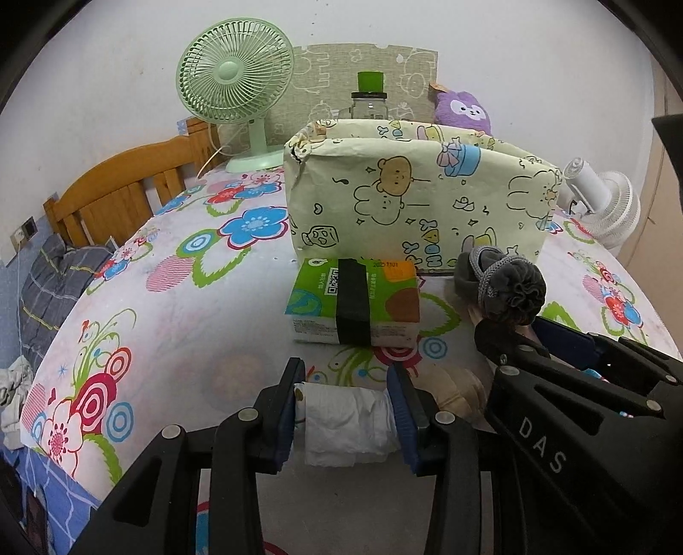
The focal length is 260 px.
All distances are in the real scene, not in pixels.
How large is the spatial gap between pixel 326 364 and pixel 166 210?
0.393 m

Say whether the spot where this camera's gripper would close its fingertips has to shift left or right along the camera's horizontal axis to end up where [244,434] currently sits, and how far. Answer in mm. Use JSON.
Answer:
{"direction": "left", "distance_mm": 29}

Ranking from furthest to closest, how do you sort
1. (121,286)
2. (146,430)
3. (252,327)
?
(121,286)
(252,327)
(146,430)

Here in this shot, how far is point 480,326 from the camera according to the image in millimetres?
128

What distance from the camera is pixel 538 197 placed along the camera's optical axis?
0.137m

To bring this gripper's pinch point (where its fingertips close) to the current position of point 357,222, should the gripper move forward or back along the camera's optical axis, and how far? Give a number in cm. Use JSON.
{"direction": "forward", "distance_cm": 2.3}

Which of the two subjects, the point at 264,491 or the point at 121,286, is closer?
the point at 264,491

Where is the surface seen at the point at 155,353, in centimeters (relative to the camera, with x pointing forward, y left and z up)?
(14.4, 13.0, -3.8)

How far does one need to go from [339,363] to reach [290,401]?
0.186 feet

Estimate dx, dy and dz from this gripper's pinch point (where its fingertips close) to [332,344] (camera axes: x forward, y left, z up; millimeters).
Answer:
(20, 6, 8)

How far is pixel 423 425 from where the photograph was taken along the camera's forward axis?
0.069m

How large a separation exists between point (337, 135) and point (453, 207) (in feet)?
0.538

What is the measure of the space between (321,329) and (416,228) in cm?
8.6

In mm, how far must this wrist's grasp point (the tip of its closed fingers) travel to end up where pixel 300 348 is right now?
31

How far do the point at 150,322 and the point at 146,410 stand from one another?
7.9cm

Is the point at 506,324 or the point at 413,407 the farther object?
the point at 506,324

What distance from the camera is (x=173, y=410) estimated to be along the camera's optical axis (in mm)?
115

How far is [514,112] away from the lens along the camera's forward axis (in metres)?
0.474

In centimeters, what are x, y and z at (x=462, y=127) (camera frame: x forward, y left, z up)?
(43.4, -25.4, 36.8)

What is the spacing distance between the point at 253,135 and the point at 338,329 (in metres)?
0.512

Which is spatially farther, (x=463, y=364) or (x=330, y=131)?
(x=330, y=131)

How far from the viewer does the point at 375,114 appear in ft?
1.380

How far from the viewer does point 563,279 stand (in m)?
0.186

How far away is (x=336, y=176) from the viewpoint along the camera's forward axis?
0.132 m

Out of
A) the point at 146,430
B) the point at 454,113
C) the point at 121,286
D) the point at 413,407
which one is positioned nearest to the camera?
the point at 413,407

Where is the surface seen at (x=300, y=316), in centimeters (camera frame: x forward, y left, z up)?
(13.7, 2.3, -0.9)

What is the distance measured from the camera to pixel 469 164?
12.7cm
